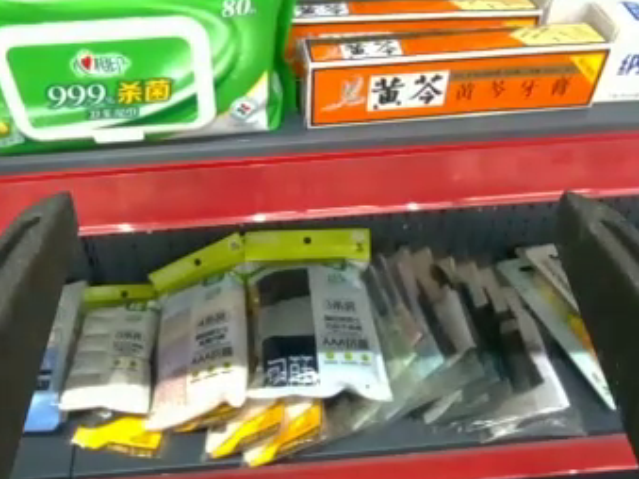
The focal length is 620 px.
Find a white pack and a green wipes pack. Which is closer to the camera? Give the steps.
White pack: at (108, 383), depth ≈ 68.9 cm
Green wipes pack: at (108, 44), depth ≈ 33.3 cm
Compare the depths: 33.3 < 68.9
Closer to the camera: green wipes pack
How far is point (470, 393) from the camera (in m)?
0.855
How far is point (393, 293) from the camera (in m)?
0.882
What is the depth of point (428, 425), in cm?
81.1
